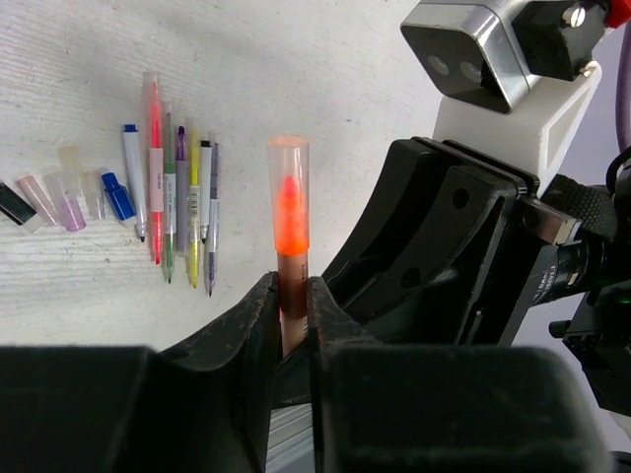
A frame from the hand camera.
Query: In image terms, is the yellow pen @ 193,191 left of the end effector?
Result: Yes
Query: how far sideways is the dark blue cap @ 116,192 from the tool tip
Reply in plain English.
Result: My estimate is 0.129 metres to the left.
